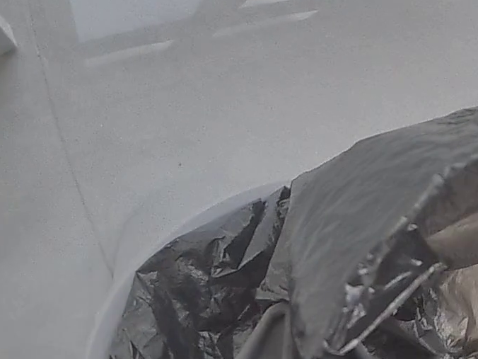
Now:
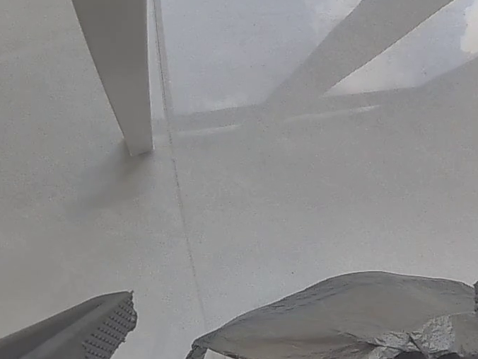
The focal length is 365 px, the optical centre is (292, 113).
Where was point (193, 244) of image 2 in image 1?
[68, 142]
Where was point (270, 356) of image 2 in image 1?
moved
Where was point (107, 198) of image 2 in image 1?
out of view
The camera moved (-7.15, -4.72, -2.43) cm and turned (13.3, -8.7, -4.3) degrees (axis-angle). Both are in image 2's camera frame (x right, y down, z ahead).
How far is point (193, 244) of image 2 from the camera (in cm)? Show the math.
In image 1: (68, 142)
Lens distortion: too large to triangulate
Estimated depth ≈ 37.2 cm
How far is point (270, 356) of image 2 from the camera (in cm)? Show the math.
In image 1: it moved, so can't triangulate
Estimated depth ≈ 17.0 cm
